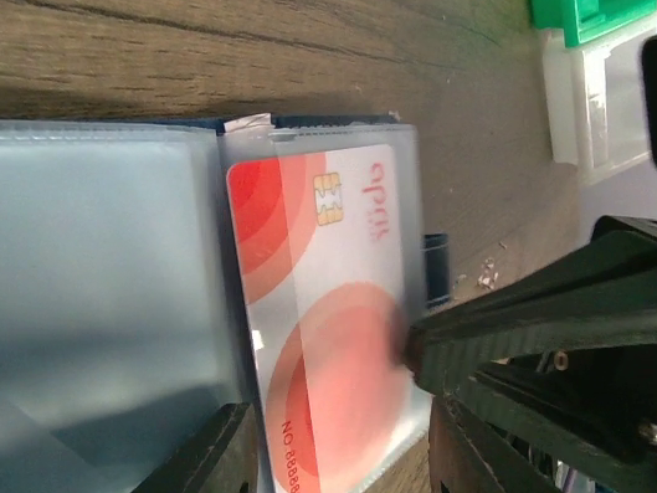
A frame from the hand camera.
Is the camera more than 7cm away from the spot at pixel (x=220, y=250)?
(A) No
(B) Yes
B
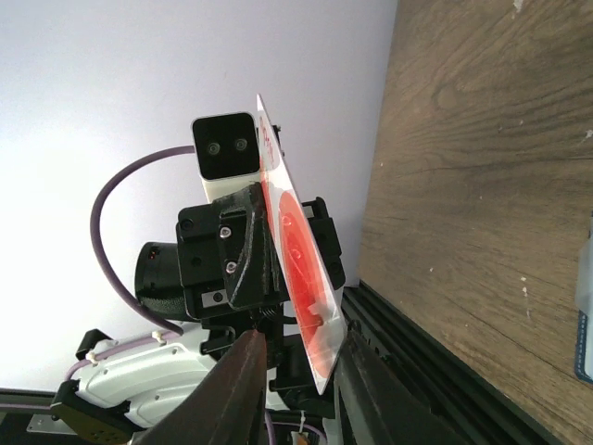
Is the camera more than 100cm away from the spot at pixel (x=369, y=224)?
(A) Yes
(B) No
B
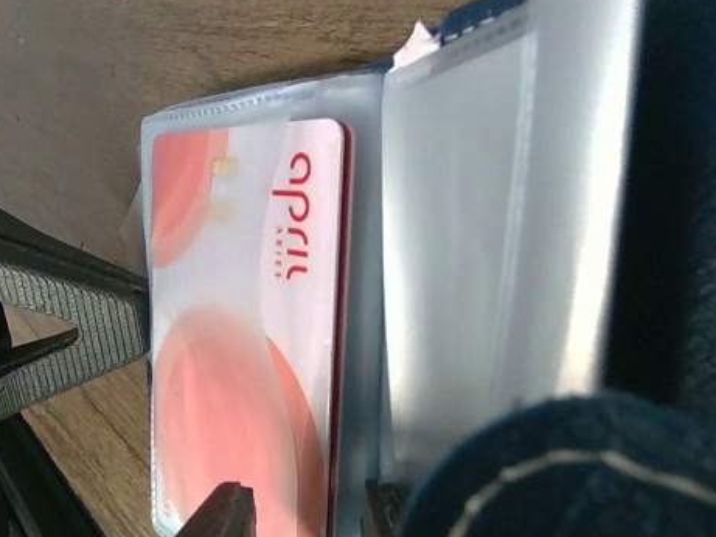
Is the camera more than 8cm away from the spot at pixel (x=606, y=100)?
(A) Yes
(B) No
B
